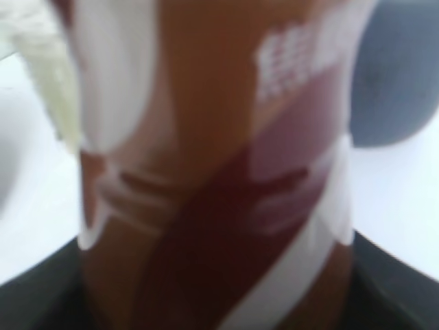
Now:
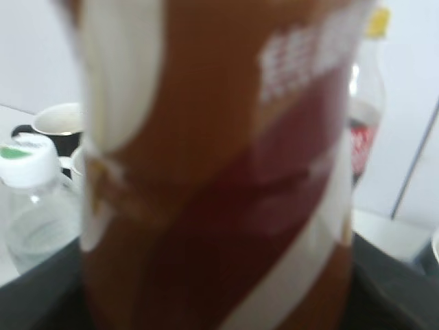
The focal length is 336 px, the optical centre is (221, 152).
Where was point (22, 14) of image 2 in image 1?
out of view
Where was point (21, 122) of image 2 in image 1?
out of view
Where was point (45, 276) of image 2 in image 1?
on the gripper
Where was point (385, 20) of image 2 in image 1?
out of view
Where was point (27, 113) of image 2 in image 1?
out of view
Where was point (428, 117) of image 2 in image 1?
out of view
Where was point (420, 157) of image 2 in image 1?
out of view
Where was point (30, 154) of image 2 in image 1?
out of view
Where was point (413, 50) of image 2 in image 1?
out of view
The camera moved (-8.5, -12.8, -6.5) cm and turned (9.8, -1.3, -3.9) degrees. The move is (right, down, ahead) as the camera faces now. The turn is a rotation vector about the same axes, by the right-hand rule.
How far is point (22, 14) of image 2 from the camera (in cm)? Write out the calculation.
In image 1: out of view, so can't triangulate
Depth by eye ≈ 44.4 cm
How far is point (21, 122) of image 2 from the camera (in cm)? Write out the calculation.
In image 1: out of view, so can't triangulate
Depth by eye ≈ 50.7 cm
